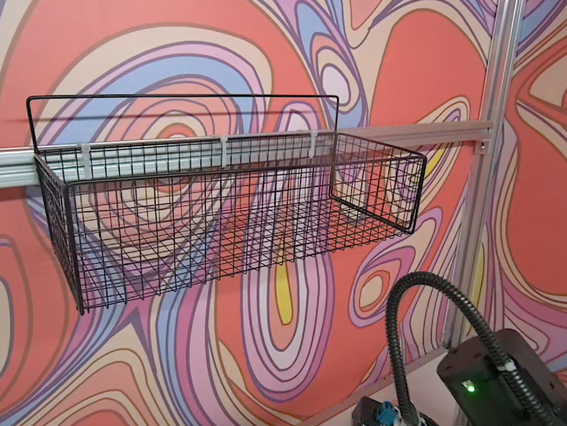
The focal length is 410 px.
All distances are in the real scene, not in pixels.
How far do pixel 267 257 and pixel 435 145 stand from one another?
1.257 feet

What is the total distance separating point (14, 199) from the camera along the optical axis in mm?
407

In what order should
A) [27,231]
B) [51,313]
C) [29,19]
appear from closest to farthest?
[29,19] → [27,231] → [51,313]

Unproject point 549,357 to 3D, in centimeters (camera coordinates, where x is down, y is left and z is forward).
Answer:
(26.3, -51.3, 78.6)

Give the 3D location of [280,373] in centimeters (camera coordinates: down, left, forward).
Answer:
(25.6, 0.5, 68.1)

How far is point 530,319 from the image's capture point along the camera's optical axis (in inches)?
31.86

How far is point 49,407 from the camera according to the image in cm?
46.1

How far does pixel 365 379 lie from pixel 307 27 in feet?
2.01

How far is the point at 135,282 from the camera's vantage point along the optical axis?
1.629ft

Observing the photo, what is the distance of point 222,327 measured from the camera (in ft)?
1.96

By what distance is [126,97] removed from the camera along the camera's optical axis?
458 mm

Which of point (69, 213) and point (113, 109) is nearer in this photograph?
point (69, 213)

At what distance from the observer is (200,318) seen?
57.1 cm

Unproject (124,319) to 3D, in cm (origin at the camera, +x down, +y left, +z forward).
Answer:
(12.7, 20.0, 50.4)

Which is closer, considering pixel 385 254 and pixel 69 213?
pixel 69 213

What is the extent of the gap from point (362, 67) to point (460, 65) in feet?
0.77

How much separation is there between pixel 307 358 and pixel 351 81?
437 mm

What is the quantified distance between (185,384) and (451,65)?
669 millimetres

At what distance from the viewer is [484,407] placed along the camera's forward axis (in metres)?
0.31

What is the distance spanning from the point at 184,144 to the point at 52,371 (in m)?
0.29

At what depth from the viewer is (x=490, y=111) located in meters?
0.81

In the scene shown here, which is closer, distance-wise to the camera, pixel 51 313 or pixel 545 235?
pixel 51 313

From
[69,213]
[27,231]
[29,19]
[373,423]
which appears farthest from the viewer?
[27,231]
